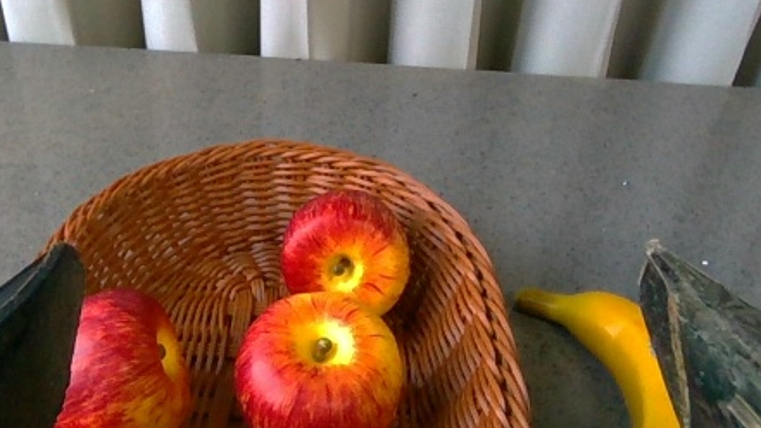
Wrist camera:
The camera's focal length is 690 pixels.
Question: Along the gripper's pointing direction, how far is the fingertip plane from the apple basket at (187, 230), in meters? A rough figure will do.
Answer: about 0.26 m

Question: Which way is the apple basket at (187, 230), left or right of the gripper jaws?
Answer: left

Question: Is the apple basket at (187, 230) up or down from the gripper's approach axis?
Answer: down

